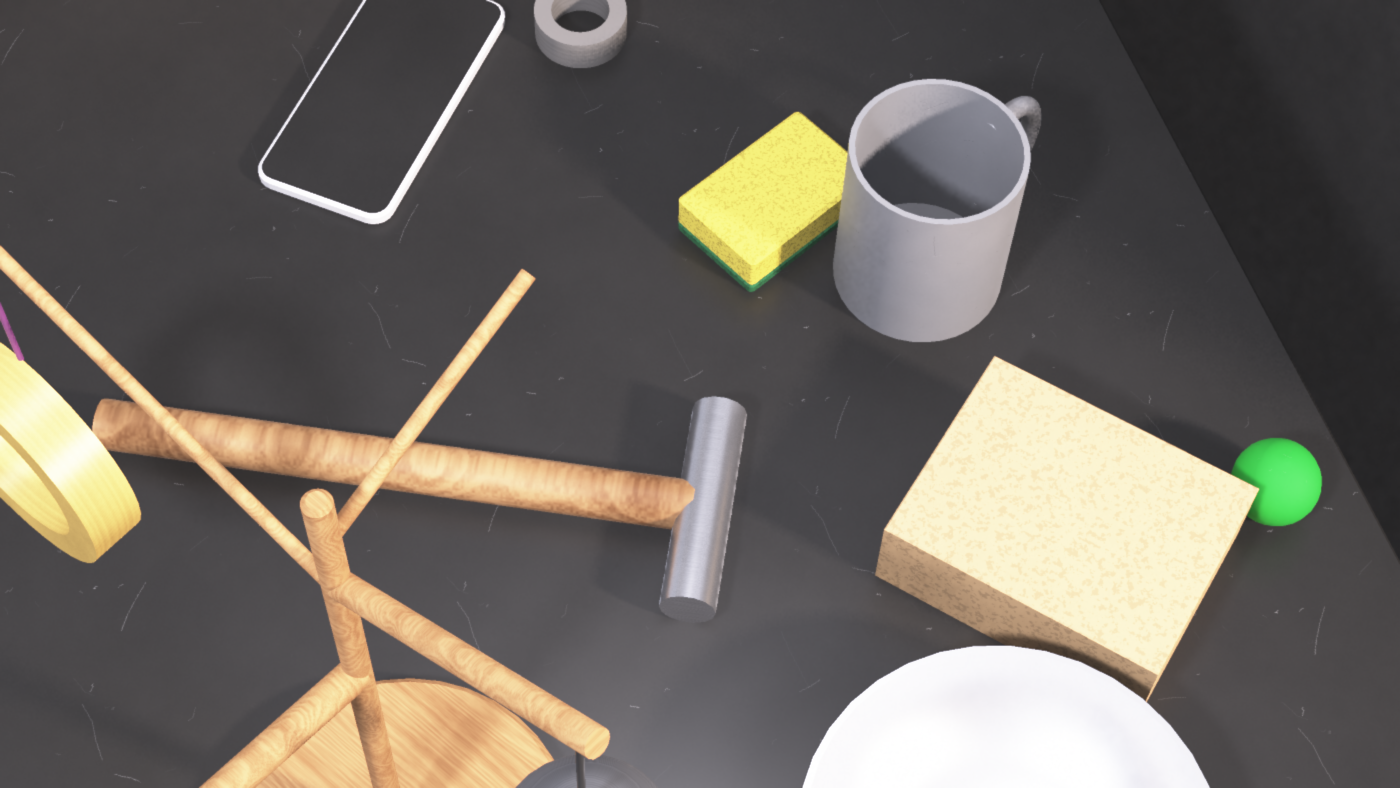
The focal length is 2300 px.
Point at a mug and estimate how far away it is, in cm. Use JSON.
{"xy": [934, 176], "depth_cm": 119.5}
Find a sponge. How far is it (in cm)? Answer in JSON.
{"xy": [768, 202], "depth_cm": 118.6}
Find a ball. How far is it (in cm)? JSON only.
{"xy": [1279, 480], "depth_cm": 109.3}
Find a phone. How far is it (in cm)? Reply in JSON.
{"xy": [380, 104], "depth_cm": 123.7}
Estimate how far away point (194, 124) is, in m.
1.24
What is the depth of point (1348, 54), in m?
1.47
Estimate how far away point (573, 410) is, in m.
1.15
